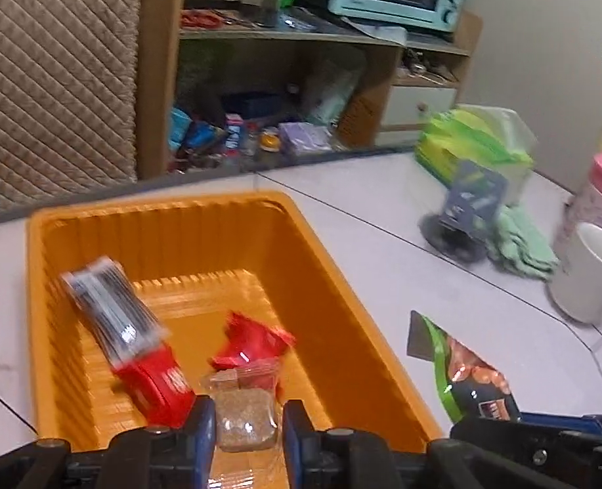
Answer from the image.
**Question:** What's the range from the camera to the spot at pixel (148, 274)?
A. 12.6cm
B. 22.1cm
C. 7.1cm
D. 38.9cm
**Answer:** D.

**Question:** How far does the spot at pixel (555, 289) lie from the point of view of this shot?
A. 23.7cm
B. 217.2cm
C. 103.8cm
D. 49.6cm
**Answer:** D.

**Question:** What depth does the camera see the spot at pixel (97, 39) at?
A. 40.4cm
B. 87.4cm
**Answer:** B.

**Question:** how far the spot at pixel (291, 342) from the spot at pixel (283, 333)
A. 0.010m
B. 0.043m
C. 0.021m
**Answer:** A.

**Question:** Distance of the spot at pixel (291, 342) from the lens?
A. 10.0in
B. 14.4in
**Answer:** B.

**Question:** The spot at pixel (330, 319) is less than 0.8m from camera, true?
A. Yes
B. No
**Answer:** A.

